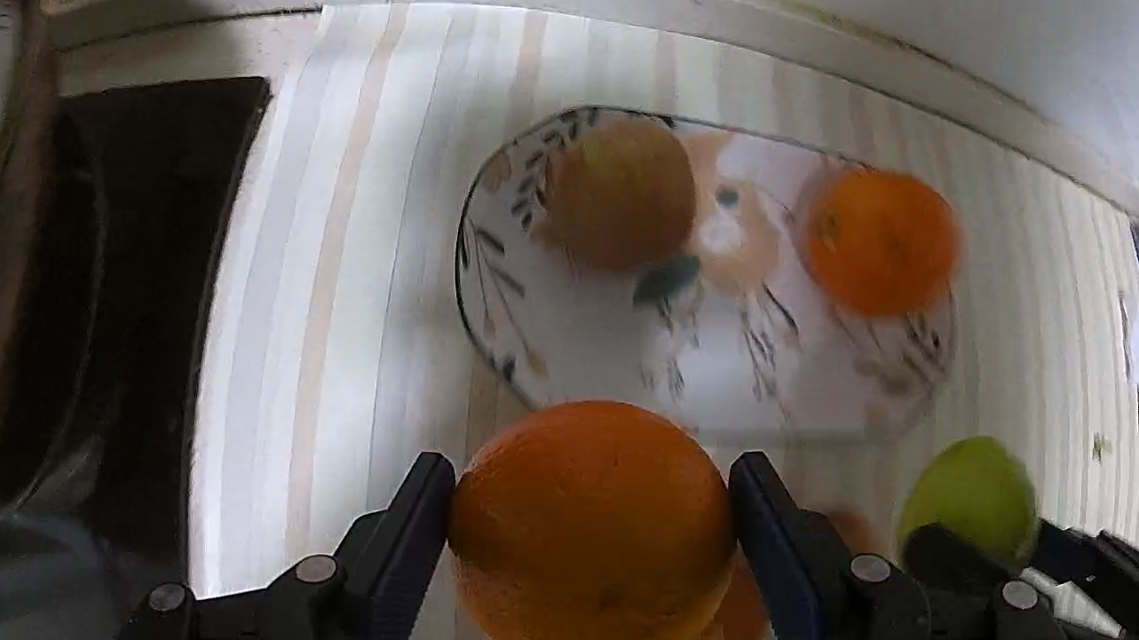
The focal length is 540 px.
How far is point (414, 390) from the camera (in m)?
0.237
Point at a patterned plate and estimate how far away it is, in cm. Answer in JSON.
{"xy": [586, 355], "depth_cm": 24.5}
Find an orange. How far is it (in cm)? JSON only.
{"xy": [881, 241], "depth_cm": 21.8}
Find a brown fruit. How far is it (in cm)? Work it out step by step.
Pixel: (619, 195)
Opposite edges: (606, 270), (637, 116)
Size in the image = sqrt((637 - 606)^2 + (270 - 116)^2) = 157 px
Actual size ≈ 6.7 cm
Depth = focal length * actual size / size in the image = 540 * 6.7 / 157 = 23.0 cm
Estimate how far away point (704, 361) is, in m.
0.256
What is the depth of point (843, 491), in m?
0.262
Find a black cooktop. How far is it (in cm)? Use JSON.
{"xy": [124, 266], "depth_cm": 21.5}
